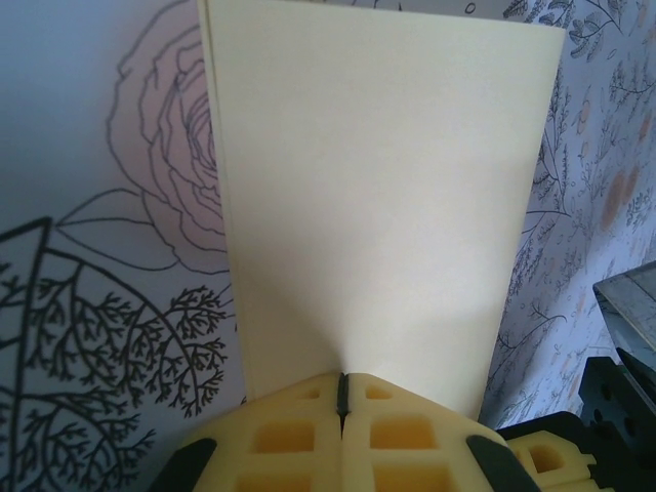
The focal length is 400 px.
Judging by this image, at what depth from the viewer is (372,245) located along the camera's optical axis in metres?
0.089

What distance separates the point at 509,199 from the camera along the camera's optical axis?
0.133m

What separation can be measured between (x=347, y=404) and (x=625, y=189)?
0.901 ft

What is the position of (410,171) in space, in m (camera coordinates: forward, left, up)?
(0.091, -0.018, 0.017)

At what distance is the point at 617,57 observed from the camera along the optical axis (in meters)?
0.176

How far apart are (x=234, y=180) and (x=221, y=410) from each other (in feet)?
0.136

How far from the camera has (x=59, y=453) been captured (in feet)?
0.177

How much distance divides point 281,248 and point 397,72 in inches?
1.66

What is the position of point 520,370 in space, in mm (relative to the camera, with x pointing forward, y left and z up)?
(200, -95, -62)

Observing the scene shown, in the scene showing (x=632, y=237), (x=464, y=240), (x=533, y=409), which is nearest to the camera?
(x=464, y=240)

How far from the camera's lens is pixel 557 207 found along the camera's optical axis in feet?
0.568

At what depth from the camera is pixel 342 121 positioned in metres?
0.073

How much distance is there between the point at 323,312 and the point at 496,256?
0.081m

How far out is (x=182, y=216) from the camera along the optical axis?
2.26 inches

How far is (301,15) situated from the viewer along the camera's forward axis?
61 millimetres

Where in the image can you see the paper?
(379, 204)

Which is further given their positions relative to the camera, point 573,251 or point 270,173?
point 573,251

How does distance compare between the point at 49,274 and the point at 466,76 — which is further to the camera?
the point at 466,76
